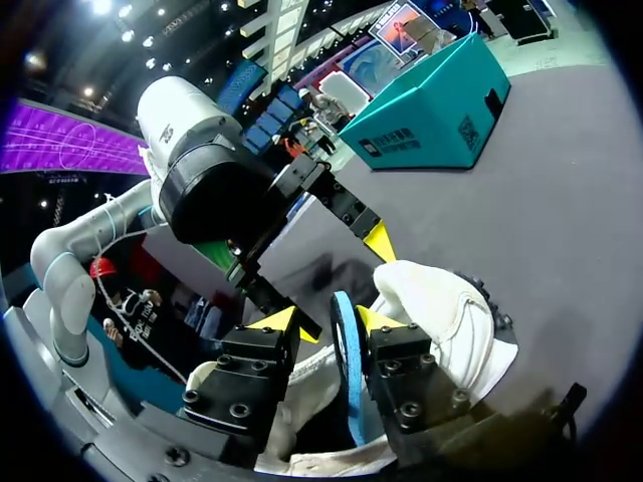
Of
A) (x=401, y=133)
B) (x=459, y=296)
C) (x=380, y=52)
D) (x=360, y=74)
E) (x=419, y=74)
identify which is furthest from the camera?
(x=360, y=74)

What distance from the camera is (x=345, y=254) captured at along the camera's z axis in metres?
0.403

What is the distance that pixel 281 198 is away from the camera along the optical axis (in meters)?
0.158

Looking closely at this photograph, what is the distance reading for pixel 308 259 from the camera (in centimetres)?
52.9

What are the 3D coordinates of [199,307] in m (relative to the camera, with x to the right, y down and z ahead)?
(-2.957, 1.788, 4.113)

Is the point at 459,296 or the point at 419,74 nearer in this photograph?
the point at 459,296

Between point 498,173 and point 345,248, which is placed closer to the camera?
point 498,173

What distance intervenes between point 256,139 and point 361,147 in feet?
24.450

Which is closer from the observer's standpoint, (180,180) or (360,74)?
(180,180)

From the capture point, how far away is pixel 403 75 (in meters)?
0.486

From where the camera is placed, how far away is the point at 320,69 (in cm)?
646.2

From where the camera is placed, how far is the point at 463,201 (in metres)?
0.234

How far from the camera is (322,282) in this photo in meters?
0.399

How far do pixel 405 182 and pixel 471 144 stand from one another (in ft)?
0.541

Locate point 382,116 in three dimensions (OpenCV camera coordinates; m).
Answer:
(0.096, -0.196, 0.320)

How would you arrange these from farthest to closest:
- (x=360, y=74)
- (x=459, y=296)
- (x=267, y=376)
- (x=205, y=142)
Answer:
(x=360, y=74) → (x=205, y=142) → (x=459, y=296) → (x=267, y=376)

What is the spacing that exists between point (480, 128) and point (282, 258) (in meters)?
0.672

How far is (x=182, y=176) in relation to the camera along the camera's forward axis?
0.099 metres

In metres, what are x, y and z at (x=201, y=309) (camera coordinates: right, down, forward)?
(-2.905, 1.831, 4.113)

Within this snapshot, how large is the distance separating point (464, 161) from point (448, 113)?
0.244 ft

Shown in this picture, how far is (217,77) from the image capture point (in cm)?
502.8

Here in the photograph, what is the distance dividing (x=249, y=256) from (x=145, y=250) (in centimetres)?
557.8

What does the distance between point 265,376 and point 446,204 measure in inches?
11.32
